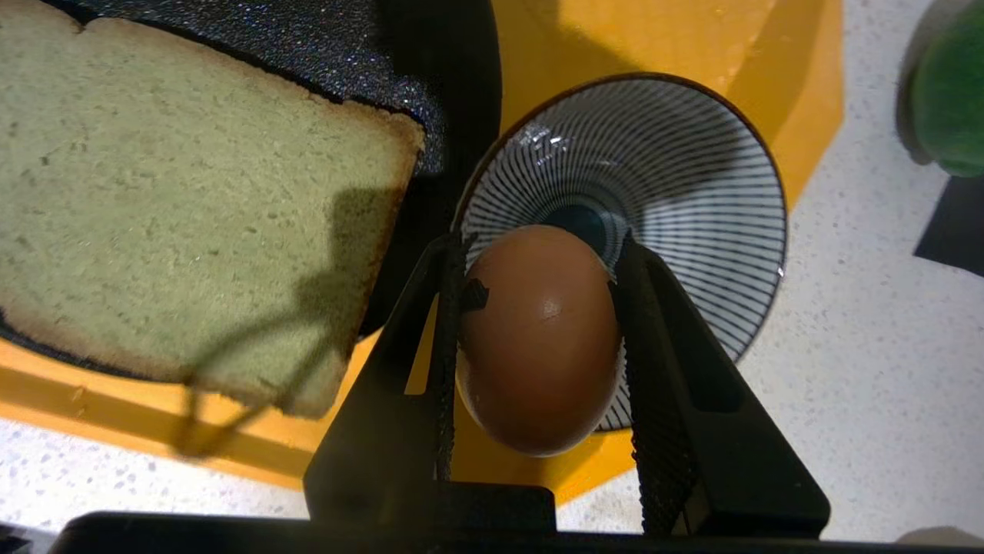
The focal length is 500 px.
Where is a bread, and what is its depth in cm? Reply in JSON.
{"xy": [203, 187], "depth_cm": 15.4}
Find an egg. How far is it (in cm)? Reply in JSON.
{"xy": [541, 339], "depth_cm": 10.6}
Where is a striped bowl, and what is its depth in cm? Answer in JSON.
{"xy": [636, 158], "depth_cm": 17.6}
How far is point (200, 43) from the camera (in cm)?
15.2
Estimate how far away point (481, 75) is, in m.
0.172
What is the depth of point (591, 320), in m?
0.108
